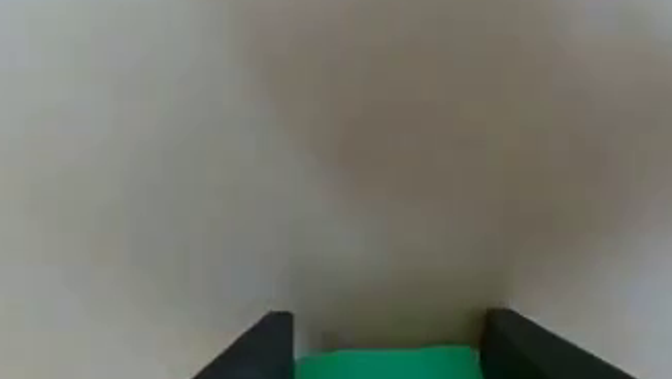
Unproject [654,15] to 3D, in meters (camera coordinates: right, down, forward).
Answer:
(0.039, -0.021, 0.085)

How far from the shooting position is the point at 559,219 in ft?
0.319

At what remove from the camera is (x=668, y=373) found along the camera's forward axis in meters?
0.105

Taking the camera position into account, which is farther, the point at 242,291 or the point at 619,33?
the point at 242,291

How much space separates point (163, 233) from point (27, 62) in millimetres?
32

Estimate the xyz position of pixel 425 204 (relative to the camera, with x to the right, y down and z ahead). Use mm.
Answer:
(13, 2, 99)

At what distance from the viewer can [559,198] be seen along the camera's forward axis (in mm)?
96

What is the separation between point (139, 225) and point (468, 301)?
54mm

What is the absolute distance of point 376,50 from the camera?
3.58 inches

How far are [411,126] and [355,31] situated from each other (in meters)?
0.015

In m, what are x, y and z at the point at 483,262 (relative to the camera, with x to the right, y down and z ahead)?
(0.022, 0.011, 0.102)

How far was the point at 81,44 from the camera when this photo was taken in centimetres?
9.6

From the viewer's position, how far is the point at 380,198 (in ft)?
0.327

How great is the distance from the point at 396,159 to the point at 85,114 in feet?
0.154

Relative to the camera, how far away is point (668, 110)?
3.51 inches

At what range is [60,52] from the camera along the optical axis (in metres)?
0.097

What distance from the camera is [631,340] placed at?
0.341ft

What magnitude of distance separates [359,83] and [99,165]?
0.043 metres
